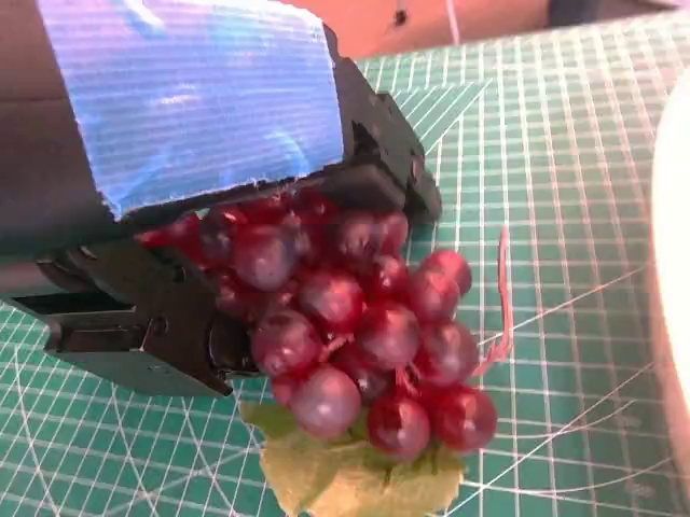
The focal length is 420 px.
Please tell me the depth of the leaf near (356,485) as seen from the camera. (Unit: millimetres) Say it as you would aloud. one hundred twenty millimetres
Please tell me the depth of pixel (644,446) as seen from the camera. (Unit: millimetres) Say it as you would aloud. one hundred seventeen millimetres
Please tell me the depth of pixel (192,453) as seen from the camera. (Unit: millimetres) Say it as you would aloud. one hundred fifty millimetres
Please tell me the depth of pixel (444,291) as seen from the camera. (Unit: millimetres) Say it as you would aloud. one hundred nineteen millimetres
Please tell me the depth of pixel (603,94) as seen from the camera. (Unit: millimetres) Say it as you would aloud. two hundred millimetres
